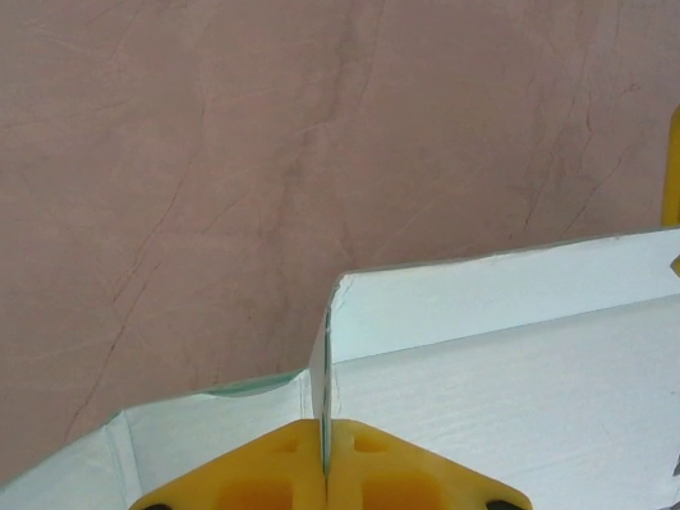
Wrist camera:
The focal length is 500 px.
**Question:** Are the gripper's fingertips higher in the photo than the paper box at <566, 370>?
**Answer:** no

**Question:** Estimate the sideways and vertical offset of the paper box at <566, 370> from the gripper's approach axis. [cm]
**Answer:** right 7.3 centimeters, down 2.3 centimeters

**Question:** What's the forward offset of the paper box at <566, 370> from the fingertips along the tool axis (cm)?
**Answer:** roughly 5.2 centimeters

